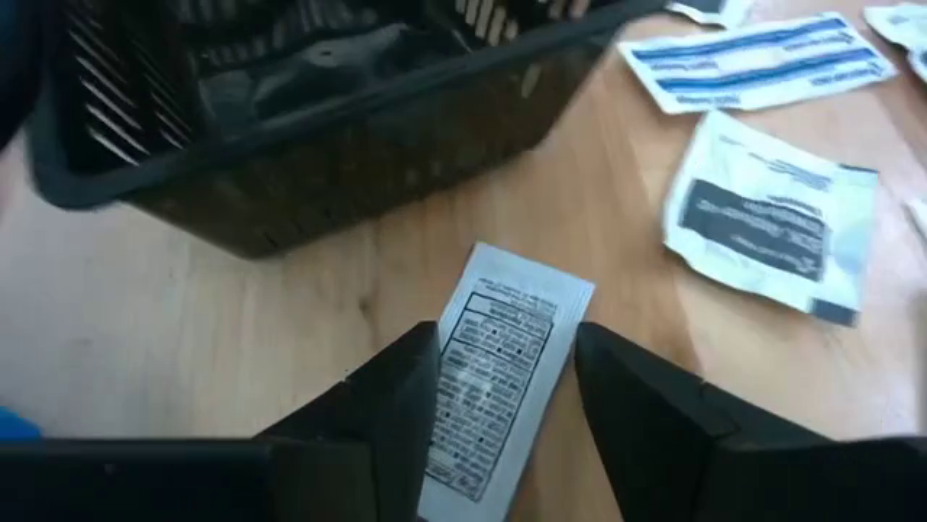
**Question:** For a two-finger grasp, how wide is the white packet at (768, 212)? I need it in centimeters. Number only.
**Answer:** 5.3

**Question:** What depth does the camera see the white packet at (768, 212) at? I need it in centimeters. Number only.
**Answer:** 12.8

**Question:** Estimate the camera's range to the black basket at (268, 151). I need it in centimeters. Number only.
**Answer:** 7.2

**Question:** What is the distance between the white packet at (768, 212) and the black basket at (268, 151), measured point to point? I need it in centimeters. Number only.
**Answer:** 12.7

